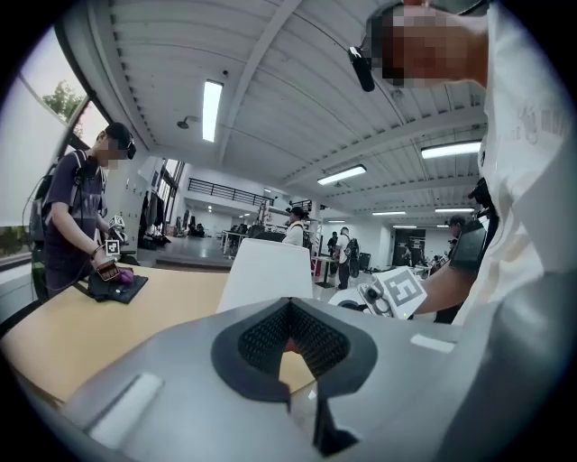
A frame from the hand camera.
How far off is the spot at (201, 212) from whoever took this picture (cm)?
The depth is 472.2 cm.
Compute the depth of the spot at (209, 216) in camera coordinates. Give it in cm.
Somewhere near 483.3 cm.
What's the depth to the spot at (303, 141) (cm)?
Roughly 218.3 cm.
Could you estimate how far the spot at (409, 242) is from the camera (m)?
The spot at (409, 242) sits about 3.889 m away.
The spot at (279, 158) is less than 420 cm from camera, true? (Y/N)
Y
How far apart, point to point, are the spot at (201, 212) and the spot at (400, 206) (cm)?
approx 707.2 cm
